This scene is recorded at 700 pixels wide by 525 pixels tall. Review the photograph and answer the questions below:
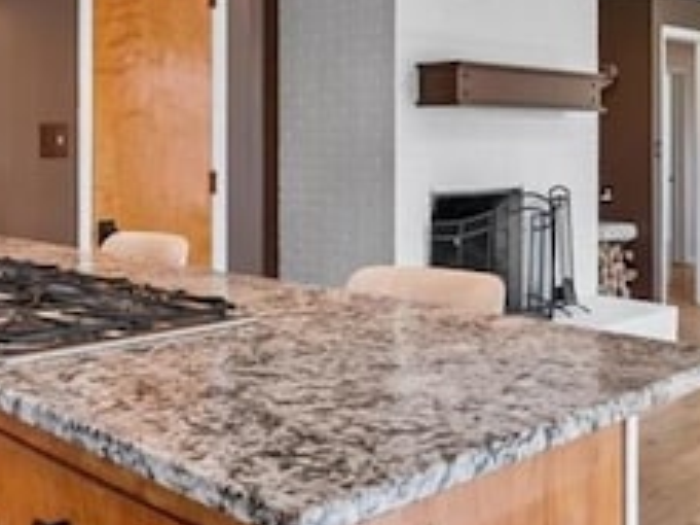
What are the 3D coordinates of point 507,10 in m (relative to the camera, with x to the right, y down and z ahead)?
(0.88, -1.47, 5.74)

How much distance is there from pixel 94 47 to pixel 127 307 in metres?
2.02

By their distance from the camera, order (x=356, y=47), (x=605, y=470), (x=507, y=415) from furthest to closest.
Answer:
(x=356, y=47) > (x=605, y=470) > (x=507, y=415)

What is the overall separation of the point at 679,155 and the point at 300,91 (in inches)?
239

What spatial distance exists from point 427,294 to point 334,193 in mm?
3172

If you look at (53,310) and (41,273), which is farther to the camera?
(41,273)

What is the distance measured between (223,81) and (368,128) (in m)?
1.19

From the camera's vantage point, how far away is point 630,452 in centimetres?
155

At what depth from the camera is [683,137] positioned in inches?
408

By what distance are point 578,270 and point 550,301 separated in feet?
1.55

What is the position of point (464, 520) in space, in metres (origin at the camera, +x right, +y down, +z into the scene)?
(0.12, 0.28, 1.19)

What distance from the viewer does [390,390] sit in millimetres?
1335

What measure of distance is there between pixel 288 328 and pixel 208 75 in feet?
8.25

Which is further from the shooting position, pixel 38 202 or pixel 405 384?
pixel 38 202

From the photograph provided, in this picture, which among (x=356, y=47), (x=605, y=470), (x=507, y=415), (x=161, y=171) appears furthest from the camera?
(x=356, y=47)

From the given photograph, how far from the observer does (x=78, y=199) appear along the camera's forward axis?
11.2 ft

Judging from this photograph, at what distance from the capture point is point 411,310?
1.95 m

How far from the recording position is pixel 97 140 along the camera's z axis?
3570 mm

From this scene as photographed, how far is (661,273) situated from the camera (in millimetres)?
7879

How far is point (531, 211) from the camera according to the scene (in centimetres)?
608

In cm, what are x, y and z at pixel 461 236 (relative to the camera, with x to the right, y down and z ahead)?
(57, -17, 558)

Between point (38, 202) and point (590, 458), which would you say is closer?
point (590, 458)

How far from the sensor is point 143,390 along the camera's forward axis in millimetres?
1258
